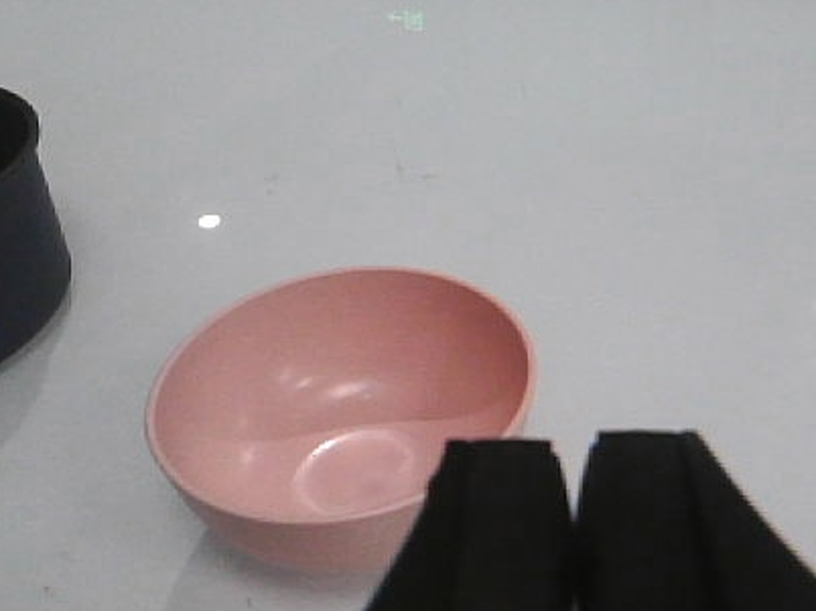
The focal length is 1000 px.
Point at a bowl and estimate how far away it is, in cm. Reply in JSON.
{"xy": [301, 419], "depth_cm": 39.9}
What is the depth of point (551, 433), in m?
0.414
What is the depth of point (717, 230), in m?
0.544
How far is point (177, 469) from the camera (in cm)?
33.9
